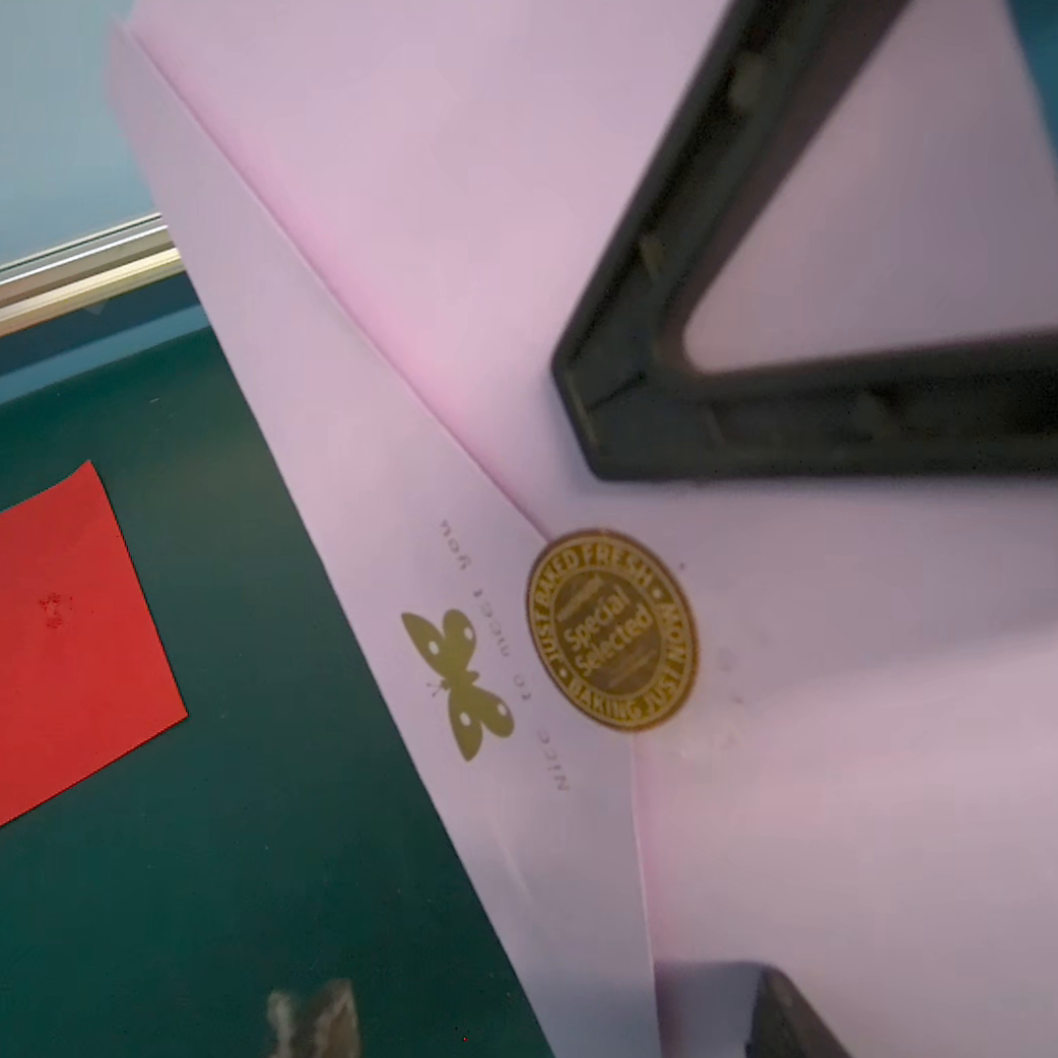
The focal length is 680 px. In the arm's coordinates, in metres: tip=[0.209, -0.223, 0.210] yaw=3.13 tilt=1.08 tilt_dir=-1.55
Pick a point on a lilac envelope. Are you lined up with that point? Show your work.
Lilac envelope: at (909, 728)
Spot straight below the gripper: (563, 1013)
Gap right in the image: about 0.042 m
Gap up in the image: about 0.018 m
Image right, in the arm's axes = (cos(yaw), sin(yaw)) = (cos(3.13), sin(3.13)) = (-1.000, 0.012)
Image up, in the arm's axes = (-sin(yaw), cos(yaw)) = (-0.012, -1.000)
Move = gap right * image right + gap up * image up = 0.042 * (-1.000, 0.012) + 0.018 * (-0.012, -1.000) = (-0.042, -0.017) m
New position = tip + move = (0.209, -0.223) + (-0.042, -0.017) = (0.167, -0.240) m
Length of the move = sqrt((-0.042)^2 + (-0.017)^2) = 0.045 m
Lined up (within 0.02 m)? 0.045 >= 0.02, so no
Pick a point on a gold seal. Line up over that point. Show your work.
Gold seal: at (612, 630)
Spot straight below the gripper: (563, 1013)
Gap right in the image: about 0.011 m
Gap up in the image: about 0.037 m
Image right, in the arm's axes = (cos(yaw), sin(yaw)) = (cos(3.13), sin(3.13)) = (-1.000, 0.012)
Image up, in the arm's axes = (-sin(yaw), cos(yaw)) = (-0.012, -1.000)
Move = gap right * image right + gap up * image up = 0.011 * (-1.000, 0.012) + 0.037 * (-0.012, -1.000) = (-0.011, -0.037) m
New position = tip + move = (0.209, -0.223) + (-0.011, -0.037) = (0.198, -0.260) m
Length of the move = sqrt((-0.011)^2 + (-0.037)^2) = 0.039 m
Lined up before moving (within 0.02 m)? 0.039 >= 0.02, so no
